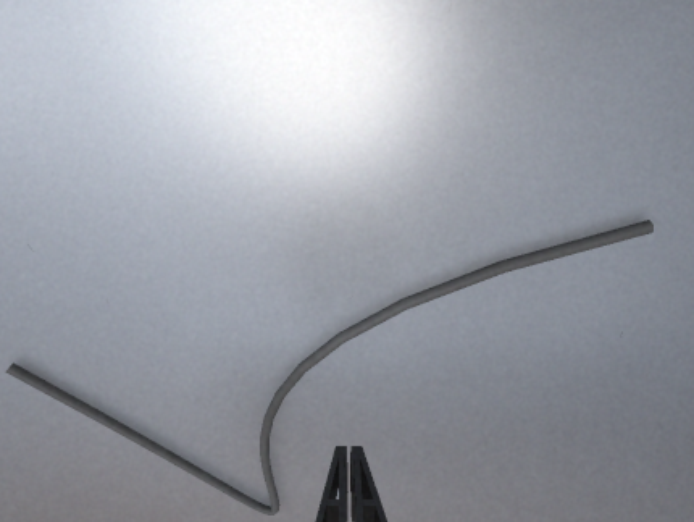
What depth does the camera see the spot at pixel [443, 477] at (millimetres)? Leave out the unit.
188
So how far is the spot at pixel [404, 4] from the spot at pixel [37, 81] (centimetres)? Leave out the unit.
8.4
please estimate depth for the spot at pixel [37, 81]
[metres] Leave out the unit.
0.106
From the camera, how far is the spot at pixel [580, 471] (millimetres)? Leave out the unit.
188
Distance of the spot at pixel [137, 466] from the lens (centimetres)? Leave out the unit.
17.9
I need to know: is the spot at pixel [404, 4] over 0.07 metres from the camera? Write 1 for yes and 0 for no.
1
